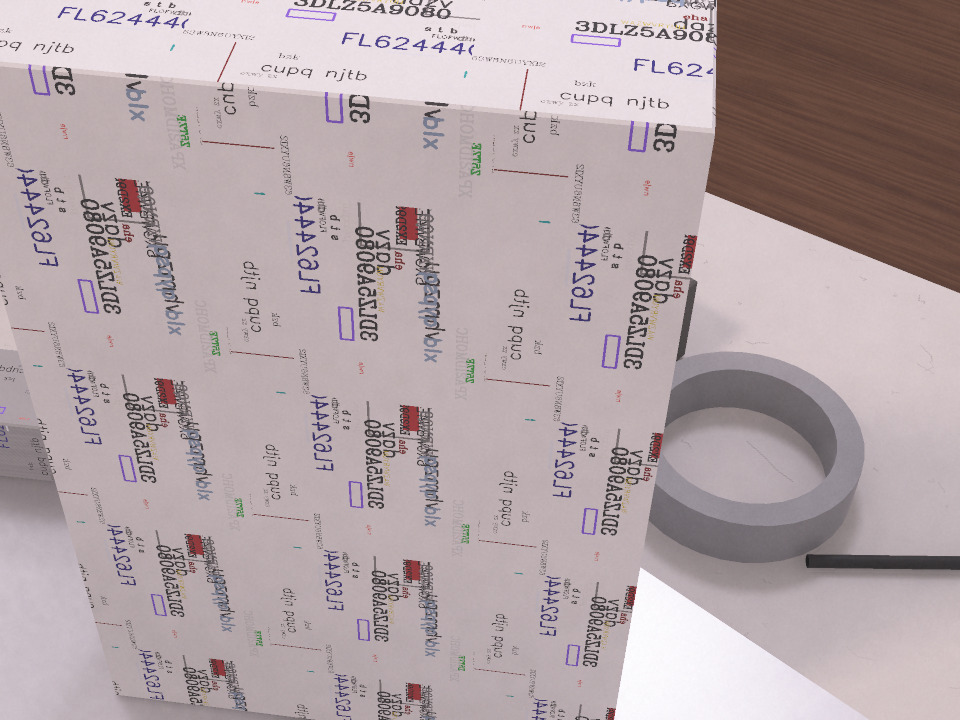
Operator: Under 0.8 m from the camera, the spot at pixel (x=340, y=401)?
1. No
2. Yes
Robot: 2
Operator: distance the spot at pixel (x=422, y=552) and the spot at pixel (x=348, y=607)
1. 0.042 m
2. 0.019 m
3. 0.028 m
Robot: 1
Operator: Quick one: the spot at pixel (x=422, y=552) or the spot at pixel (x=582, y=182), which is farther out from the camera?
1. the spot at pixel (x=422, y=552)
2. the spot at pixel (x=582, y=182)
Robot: 1
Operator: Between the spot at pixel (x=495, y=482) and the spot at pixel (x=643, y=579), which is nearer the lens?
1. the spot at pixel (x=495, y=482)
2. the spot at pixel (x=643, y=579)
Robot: 1
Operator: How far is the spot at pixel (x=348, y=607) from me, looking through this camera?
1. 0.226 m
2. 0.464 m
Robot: 2
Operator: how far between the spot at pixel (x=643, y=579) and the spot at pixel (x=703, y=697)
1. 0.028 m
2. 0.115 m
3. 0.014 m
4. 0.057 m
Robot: 4
